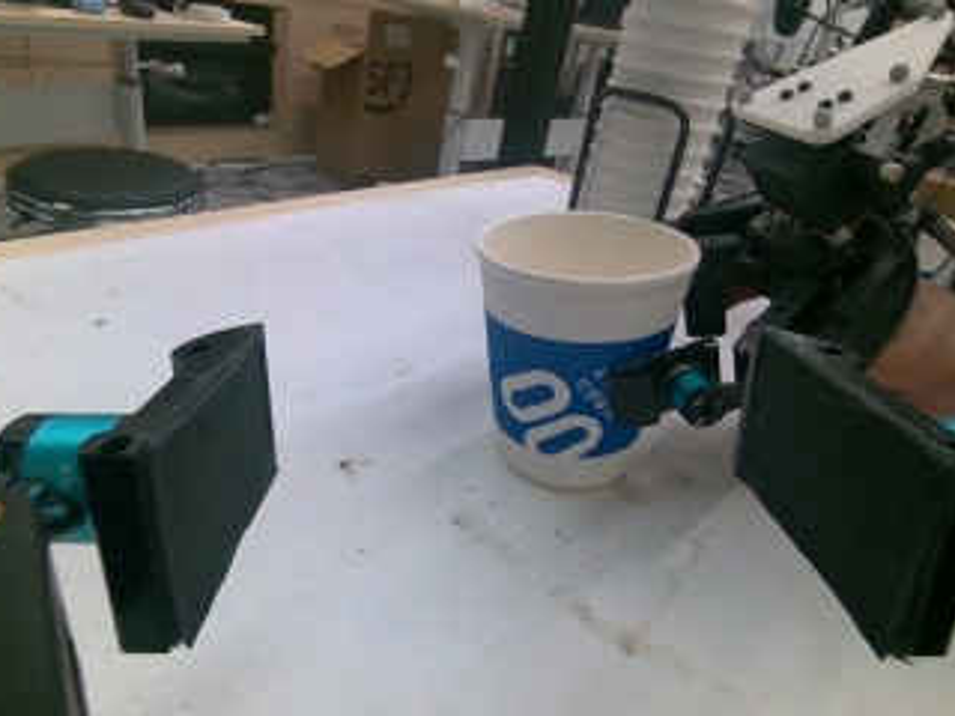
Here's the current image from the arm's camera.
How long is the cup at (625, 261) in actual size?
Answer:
11.3 centimeters
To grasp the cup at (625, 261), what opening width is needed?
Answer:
6.3 centimeters
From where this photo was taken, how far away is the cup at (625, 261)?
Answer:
26.9 centimeters
